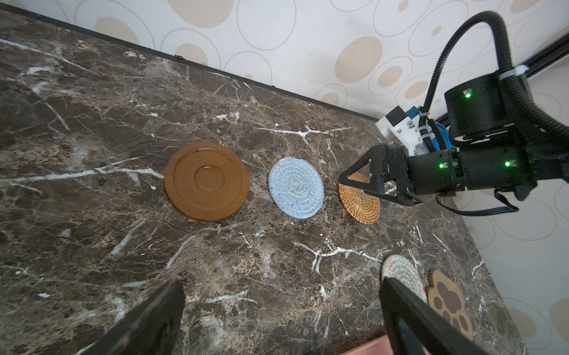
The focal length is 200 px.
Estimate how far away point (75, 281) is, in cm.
18.4
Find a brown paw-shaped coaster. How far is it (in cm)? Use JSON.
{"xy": [445, 298], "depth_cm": 38.6}
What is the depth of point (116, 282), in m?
0.195
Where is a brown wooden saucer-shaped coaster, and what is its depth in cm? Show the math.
Pixel: (206, 174)
Endpoints: (206, 142), (206, 221)
Span in the image = 221 - 142 = 79 px
True span ≈ 10.8 cm
Distance from the camera = focal length · true span / span in the image = 200 · 10.8 / 79 = 27.3 cm
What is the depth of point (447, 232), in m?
0.499
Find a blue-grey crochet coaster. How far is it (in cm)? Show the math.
Pixel: (295, 181)
Endpoints: (279, 160), (313, 215)
Span in the image = √((313 - 279)² + (215 - 160)²) = 65 px
True span ≈ 10.3 cm
Distance from the camera = focal length · true span / span in the image = 200 · 10.3 / 65 = 31.7 cm
